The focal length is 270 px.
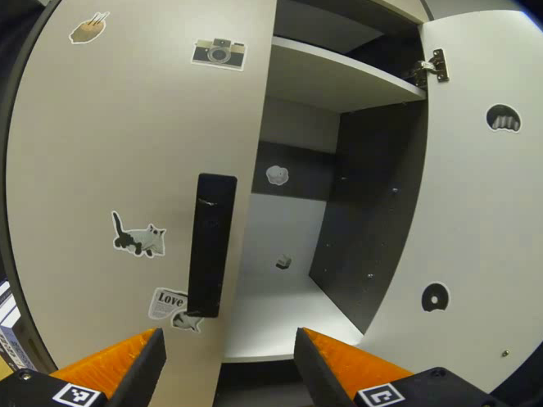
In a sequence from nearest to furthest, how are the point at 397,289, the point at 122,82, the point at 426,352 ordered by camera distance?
1. the point at 122,82
2. the point at 426,352
3. the point at 397,289

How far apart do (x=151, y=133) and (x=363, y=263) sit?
409 millimetres

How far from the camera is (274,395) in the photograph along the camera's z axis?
0.412 m

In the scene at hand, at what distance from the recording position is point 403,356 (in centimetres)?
26.8

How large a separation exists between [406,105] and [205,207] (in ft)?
1.198

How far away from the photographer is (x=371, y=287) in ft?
1.328

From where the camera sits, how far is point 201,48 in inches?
7.75

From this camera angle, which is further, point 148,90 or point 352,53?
point 352,53

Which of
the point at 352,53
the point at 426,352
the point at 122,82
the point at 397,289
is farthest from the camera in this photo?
the point at 352,53

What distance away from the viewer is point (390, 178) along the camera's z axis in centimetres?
40.0

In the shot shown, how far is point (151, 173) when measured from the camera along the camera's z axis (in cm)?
20.6

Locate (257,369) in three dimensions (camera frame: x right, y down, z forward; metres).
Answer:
(-0.015, 0.426, 0.484)

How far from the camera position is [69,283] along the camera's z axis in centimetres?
19.6

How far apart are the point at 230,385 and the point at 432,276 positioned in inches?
17.90

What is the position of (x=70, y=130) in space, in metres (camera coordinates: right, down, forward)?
(-0.173, -0.078, 0.173)

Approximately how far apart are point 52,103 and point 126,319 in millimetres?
266

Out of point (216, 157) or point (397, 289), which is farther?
point (397, 289)

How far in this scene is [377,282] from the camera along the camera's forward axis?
0.392 metres

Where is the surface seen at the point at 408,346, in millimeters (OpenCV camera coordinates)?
(195, 209, 267)

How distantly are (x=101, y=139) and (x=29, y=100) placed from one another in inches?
4.02

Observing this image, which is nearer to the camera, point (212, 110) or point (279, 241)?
point (212, 110)

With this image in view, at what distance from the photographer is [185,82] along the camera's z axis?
19.9 centimetres

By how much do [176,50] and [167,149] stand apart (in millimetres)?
110
